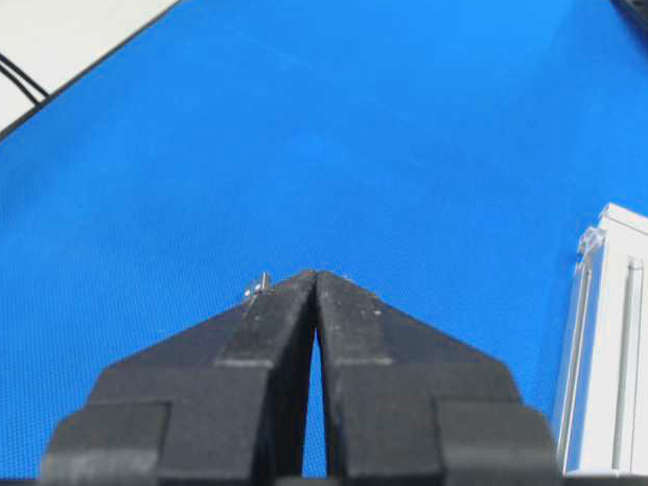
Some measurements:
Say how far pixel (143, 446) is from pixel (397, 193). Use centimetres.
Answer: 27.1 centimetres
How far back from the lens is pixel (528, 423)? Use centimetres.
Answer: 7.8 centimetres
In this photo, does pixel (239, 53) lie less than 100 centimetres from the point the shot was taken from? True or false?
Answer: true
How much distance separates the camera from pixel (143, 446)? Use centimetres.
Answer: 7.7 centimetres
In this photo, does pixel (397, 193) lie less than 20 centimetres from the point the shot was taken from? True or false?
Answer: false
